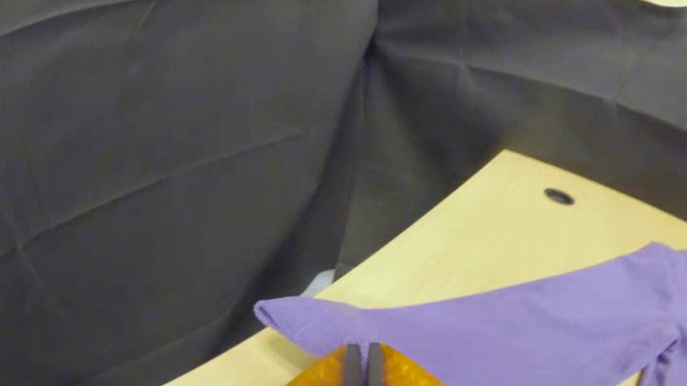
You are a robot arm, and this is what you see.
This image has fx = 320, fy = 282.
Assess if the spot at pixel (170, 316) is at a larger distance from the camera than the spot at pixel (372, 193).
No
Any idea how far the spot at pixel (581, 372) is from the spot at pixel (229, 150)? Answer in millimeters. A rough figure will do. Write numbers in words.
Seven hundred thirteen millimetres
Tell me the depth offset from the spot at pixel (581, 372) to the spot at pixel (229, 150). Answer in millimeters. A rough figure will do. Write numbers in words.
Four hundred seventy-one millimetres
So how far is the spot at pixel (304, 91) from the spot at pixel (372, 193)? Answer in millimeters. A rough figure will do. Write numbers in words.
Four hundred sixty-three millimetres
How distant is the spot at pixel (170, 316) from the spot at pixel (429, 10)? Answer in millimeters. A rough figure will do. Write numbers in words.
One thousand eighty-nine millimetres
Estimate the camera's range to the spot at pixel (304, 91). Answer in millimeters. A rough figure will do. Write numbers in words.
Seven hundred thirty-eight millimetres
